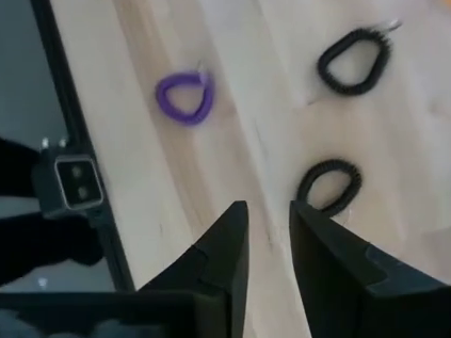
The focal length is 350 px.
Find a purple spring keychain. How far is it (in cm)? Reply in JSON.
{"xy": [195, 78], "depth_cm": 29.1}
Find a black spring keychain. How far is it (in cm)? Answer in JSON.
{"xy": [373, 34], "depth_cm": 25.8}
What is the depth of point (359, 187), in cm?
26.3
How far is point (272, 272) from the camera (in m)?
0.283
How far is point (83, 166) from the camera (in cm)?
29.5
